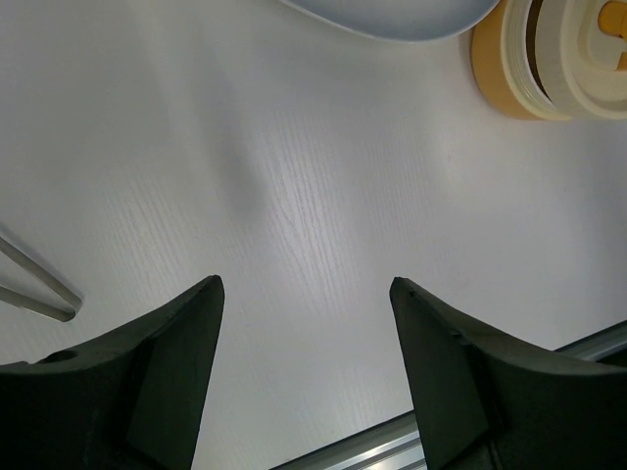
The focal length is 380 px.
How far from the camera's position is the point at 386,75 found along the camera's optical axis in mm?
290

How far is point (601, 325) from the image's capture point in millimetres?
412

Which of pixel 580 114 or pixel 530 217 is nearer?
pixel 580 114

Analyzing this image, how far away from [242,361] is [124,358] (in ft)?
0.853

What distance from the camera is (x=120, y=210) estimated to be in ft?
0.878

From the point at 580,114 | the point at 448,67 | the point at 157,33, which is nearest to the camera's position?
the point at 157,33

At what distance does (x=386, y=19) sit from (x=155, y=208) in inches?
8.29

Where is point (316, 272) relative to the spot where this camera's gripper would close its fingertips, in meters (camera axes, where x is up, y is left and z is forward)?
(-0.009, -0.003, 0.166)

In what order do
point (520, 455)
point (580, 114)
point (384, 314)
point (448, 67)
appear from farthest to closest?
point (384, 314) > point (448, 67) > point (580, 114) > point (520, 455)

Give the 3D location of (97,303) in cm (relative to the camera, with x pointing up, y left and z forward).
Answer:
(-4.8, 16.0, 27.9)

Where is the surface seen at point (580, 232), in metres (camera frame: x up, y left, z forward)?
(0.006, -0.262, 0.373)

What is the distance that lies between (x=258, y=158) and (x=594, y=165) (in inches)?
12.39

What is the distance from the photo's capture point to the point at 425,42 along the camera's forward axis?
259mm

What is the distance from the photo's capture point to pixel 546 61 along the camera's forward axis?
10.06 inches

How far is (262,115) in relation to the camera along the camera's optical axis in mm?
275

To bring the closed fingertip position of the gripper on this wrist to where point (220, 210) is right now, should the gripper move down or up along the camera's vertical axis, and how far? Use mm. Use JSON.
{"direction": "up", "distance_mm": 41}

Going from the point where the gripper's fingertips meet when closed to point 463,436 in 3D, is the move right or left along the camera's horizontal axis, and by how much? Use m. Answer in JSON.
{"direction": "right", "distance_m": 0.034}

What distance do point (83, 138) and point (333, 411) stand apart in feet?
0.994

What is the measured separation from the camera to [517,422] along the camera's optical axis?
0.061 m

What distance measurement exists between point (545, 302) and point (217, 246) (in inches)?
12.89

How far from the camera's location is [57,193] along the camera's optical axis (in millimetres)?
255

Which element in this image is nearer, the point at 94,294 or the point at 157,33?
the point at 157,33

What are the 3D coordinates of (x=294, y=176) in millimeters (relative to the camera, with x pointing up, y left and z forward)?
(47, 16, 292)

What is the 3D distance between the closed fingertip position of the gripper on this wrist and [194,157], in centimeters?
16.7

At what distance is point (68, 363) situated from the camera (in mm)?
66

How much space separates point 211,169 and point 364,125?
0.121 m
